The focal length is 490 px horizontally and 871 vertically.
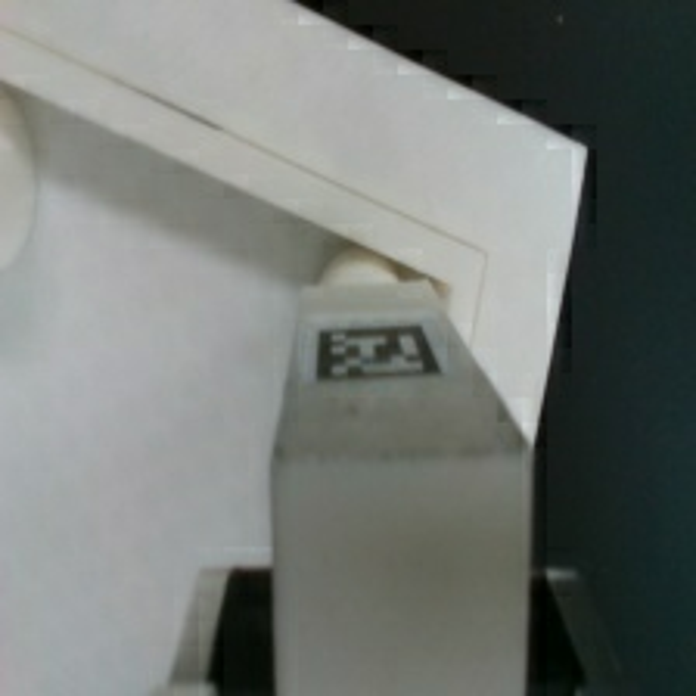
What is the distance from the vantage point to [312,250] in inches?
5.94

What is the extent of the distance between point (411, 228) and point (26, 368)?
122 millimetres

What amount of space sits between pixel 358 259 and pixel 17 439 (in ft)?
0.38

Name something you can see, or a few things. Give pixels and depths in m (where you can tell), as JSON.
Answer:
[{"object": "leg", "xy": [389, 514]}, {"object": "round socket", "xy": [386, 274], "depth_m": 0.130}]

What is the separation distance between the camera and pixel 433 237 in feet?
0.41

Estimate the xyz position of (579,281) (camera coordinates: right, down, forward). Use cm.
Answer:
(7.2, -1.1, 15.6)

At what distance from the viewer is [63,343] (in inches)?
6.02

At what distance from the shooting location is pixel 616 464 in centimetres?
16.4

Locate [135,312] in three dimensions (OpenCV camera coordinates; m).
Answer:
(-0.067, -0.005, 0.152)

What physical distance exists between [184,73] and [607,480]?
147 millimetres

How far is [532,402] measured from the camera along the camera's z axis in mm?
129

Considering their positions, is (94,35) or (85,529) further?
(85,529)

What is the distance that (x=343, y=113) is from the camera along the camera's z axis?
11.9 centimetres

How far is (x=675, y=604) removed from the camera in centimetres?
17.1

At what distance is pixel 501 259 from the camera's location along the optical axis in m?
0.12

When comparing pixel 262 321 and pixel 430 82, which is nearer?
pixel 430 82

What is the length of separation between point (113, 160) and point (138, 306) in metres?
0.03
